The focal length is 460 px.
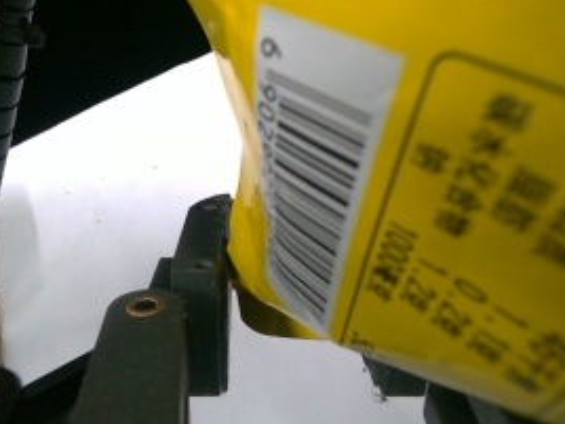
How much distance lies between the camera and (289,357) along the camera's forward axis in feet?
0.68

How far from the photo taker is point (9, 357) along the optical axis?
236 millimetres

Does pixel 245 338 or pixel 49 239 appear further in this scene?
pixel 49 239

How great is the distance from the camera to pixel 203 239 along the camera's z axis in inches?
3.61

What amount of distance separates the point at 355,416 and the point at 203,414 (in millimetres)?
65

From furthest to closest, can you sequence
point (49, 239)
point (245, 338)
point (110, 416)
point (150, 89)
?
point (150, 89) > point (49, 239) > point (245, 338) > point (110, 416)

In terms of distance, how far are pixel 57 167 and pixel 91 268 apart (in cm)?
11.1

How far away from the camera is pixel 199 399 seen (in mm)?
202

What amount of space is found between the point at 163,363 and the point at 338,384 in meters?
0.15

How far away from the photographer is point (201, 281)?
0.08 m

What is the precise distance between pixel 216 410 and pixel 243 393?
14 millimetres

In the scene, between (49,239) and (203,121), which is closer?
(49,239)

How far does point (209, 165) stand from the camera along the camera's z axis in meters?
0.30

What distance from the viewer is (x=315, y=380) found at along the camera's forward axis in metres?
0.20

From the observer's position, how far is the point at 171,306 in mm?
72

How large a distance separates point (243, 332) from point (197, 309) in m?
0.14

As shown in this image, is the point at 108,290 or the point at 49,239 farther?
the point at 49,239

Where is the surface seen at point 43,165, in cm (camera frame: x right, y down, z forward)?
(-18.3, -3.5, 33.7)

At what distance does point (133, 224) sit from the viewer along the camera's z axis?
0.28 m

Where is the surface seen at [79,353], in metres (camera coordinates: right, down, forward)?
(-0.105, 0.073, 0.229)

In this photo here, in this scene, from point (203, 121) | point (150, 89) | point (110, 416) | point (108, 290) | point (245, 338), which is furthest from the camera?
point (150, 89)

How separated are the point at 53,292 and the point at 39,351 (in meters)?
0.04

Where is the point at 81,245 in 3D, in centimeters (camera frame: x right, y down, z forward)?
(-12.6, 2.1, 27.7)
